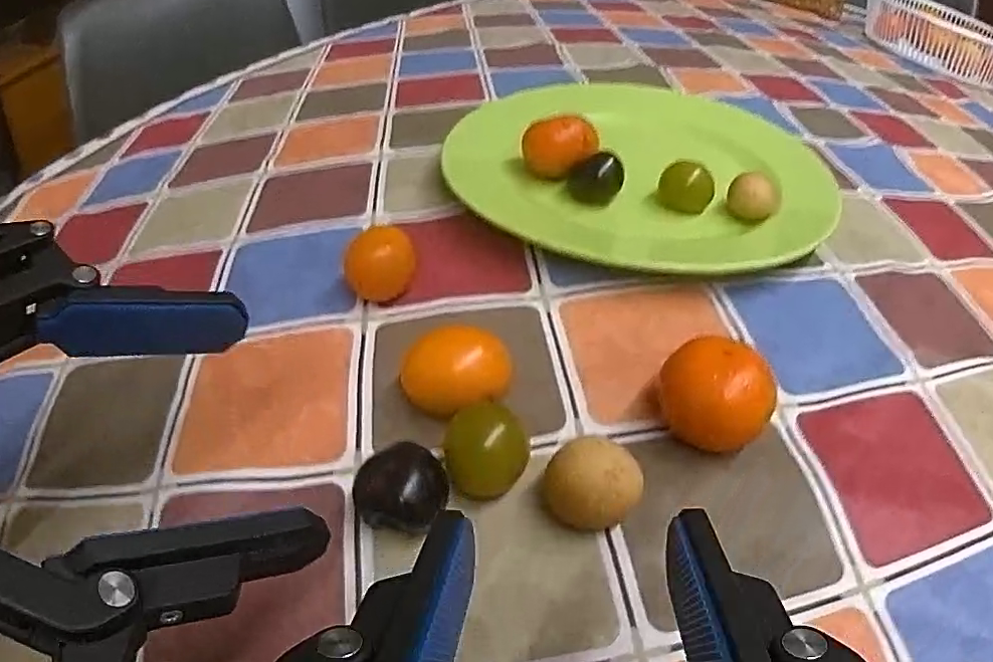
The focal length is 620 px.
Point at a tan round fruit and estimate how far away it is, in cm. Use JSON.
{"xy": [591, 485], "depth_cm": 17.2}
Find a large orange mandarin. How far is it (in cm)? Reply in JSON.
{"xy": [558, 141], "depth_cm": 30.4}
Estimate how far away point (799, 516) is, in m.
0.190
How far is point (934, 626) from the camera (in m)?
0.160
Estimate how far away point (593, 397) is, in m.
0.222
